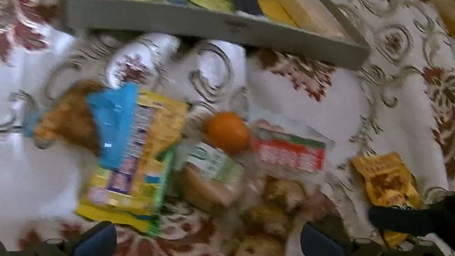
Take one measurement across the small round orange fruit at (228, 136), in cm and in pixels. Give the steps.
Actual span ≈ 3.7 cm
Opposite edges: (217, 113), (237, 154)
Span in pixels = √((237 − 217)² + (154 − 113)²) = 46 px
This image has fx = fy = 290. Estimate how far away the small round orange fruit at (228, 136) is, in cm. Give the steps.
Depth = focal length × actual span ÷ span in pixels = 290 × 3.7 ÷ 46 = 23.3 cm
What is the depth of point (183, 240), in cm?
18.3
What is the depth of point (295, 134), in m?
0.260
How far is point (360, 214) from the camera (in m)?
0.220
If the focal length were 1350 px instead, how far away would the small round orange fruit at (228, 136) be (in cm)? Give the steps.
Depth = focal length × actual span ÷ span in pixels = 1350 × 3.7 ÷ 46 = 108.6 cm
